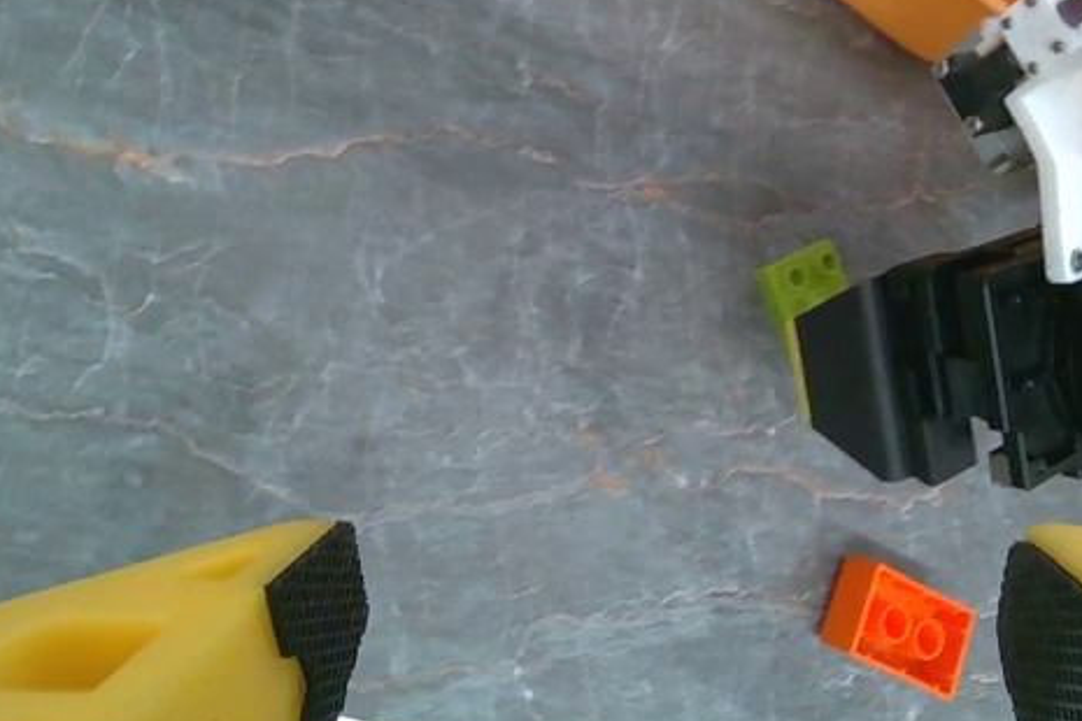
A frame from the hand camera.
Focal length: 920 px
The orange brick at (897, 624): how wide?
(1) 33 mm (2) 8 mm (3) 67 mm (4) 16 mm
1
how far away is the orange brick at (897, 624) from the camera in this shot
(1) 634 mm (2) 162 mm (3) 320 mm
3
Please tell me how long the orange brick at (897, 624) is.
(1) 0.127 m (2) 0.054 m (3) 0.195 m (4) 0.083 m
2
